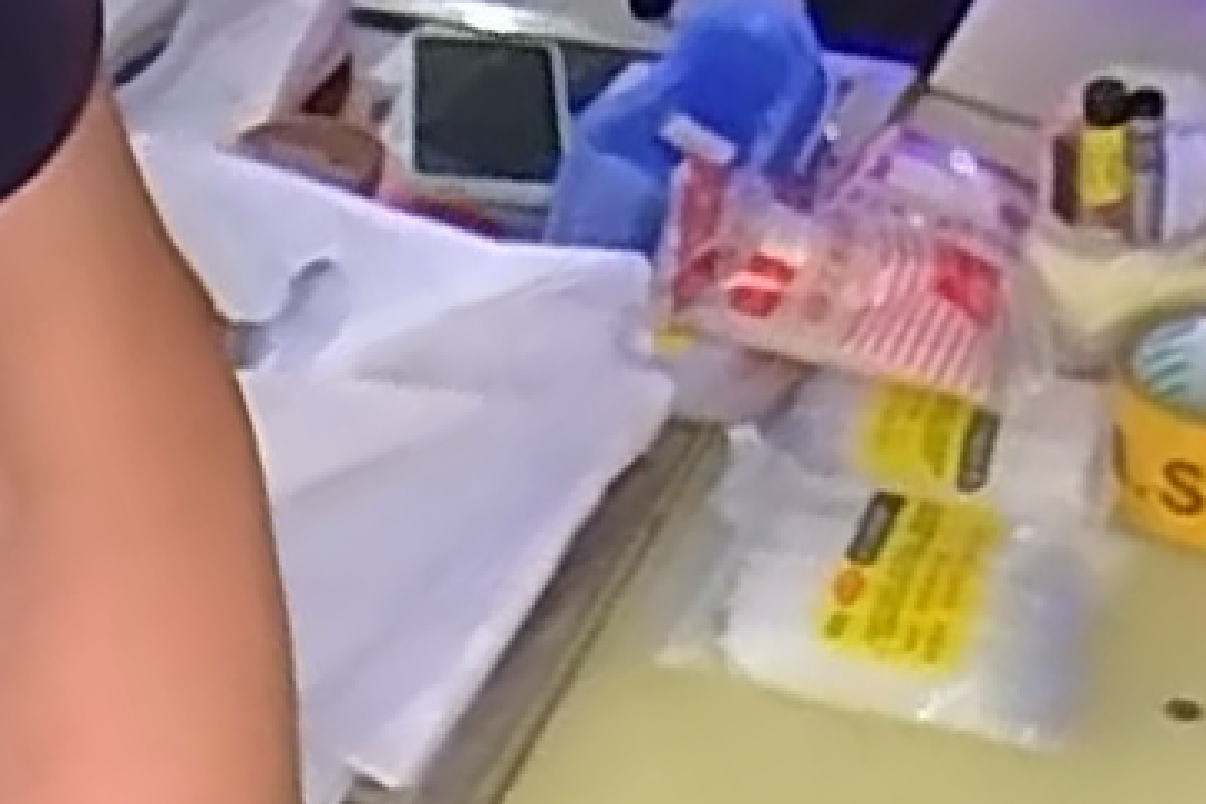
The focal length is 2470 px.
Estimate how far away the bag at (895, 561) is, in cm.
93.3
